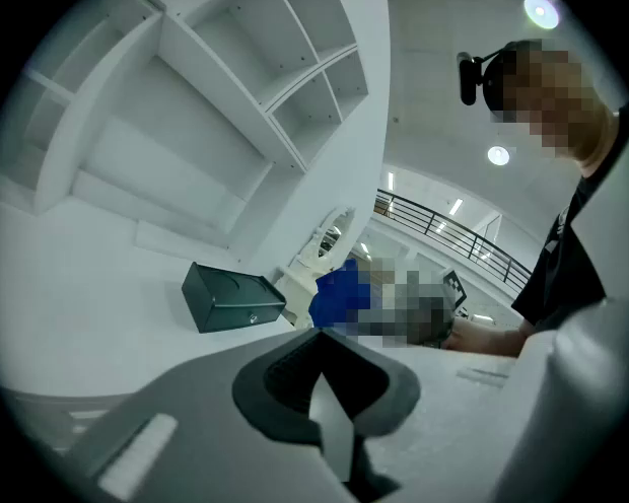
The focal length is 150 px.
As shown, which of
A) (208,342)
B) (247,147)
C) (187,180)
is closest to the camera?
(208,342)

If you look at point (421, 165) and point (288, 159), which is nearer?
point (288, 159)

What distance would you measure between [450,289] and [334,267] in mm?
1734

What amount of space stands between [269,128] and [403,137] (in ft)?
16.51

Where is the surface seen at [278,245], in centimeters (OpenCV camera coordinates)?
(-24.6, -3.8, 102.7)

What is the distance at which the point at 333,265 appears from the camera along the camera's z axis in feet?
6.09

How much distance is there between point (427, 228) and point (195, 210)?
4.49 meters

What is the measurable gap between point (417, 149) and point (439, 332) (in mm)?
5265

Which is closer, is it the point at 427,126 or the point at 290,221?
the point at 290,221

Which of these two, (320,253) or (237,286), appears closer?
(237,286)

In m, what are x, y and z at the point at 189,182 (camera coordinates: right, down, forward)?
(-0.497, -0.276, 0.478)

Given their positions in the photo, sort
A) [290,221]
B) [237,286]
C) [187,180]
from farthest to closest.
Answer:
[290,221]
[187,180]
[237,286]

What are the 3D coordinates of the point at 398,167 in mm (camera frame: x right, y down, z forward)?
(2564, -2588, 3996)

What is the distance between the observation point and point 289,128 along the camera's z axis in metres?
0.64

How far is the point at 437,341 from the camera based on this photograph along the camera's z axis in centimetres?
16.2

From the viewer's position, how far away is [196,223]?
1.851 ft

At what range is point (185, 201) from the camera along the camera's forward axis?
0.50 m

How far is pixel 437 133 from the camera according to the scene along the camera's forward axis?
9.214 feet

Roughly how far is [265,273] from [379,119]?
5.548 ft

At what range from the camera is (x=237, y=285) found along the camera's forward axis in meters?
0.37

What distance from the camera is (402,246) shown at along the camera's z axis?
354.2cm

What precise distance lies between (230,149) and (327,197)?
0.77 meters

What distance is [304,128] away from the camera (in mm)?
665
